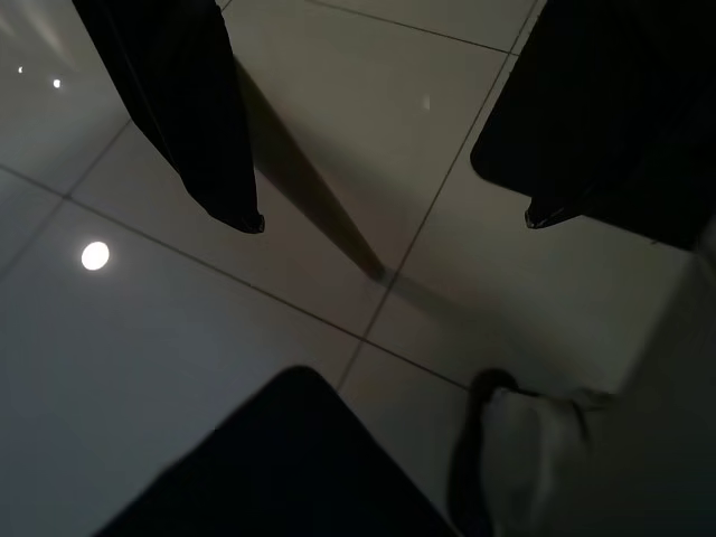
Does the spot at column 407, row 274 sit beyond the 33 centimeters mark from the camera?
yep
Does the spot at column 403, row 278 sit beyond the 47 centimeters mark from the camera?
yep
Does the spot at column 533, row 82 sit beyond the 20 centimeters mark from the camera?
nope
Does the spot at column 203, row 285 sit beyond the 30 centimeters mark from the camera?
yep
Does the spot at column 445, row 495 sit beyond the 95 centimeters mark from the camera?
nope
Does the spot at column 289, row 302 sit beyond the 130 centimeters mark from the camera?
nope
